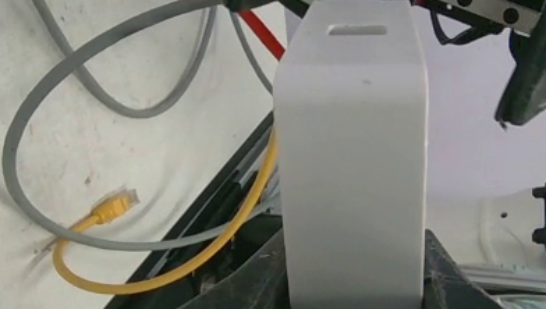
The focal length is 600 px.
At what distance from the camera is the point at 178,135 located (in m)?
0.57

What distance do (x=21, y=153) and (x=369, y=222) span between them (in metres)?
0.34

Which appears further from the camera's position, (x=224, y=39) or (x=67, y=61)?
(x=224, y=39)

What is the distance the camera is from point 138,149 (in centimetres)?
50.8

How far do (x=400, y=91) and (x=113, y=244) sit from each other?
1.368 ft

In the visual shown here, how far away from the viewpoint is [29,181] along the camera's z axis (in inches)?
15.77

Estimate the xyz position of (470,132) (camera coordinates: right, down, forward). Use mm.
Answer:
(287, -32, 848)

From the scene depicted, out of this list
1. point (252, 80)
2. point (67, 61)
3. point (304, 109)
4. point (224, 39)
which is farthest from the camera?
point (252, 80)

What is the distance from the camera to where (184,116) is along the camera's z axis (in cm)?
57.5

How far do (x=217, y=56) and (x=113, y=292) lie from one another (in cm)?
26.5

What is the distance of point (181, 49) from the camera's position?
56.1 centimetres

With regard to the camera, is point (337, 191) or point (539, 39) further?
point (539, 39)

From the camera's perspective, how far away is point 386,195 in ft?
0.30

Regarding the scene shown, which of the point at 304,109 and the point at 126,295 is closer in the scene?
the point at 304,109

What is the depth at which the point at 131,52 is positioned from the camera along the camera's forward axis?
0.49 m

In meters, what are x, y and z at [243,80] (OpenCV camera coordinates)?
(-0.030, -0.083, 0.692)

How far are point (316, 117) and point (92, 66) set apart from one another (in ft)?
1.27

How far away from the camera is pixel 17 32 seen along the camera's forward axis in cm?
38.2

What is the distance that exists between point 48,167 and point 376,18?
34.3cm

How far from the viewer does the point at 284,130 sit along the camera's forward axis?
0.295 ft

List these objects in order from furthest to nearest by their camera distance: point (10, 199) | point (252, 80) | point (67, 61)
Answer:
1. point (252, 80)
2. point (67, 61)
3. point (10, 199)

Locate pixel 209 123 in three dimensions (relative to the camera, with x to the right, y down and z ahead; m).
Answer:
(-0.060, -0.031, 0.625)

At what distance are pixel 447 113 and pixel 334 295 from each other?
30.88 inches
